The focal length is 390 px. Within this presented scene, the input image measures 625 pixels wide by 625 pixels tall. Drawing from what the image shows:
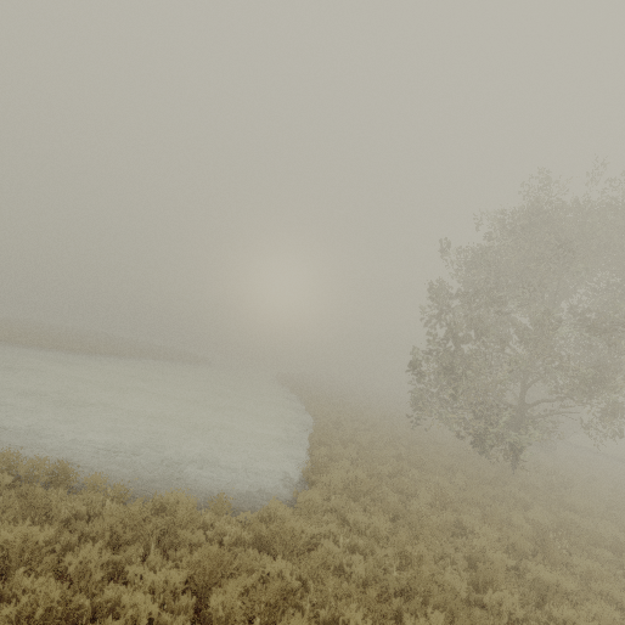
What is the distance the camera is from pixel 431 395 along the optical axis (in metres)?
20.8

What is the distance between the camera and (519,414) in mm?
18333

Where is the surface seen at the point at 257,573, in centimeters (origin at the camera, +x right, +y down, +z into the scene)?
(-82, 392, 569)

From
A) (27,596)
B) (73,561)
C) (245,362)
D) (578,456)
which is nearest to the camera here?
(27,596)

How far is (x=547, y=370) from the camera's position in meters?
16.6

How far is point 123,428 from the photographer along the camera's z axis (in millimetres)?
13795

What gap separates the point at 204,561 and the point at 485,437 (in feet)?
42.2

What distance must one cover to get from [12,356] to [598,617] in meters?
28.1

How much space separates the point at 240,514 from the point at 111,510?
2376 millimetres

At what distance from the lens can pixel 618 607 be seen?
7.00m

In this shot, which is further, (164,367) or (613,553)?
(164,367)

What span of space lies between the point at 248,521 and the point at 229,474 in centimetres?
365

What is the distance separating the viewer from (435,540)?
7.90 m

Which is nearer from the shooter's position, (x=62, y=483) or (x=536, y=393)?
(x=62, y=483)

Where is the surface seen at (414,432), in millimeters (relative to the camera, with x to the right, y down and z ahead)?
(6113, 7272, 22823)

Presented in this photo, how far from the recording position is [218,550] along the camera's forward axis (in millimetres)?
5623

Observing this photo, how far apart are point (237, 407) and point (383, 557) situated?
1726 centimetres

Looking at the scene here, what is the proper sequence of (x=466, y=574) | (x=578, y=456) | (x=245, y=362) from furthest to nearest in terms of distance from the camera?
1. (x=245, y=362)
2. (x=578, y=456)
3. (x=466, y=574)

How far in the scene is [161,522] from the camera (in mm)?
6970

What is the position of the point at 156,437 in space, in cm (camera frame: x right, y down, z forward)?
(-542, 440, 1360)

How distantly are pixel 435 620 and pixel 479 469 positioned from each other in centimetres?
1323

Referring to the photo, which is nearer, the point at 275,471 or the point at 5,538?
the point at 5,538

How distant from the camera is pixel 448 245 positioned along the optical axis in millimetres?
18191
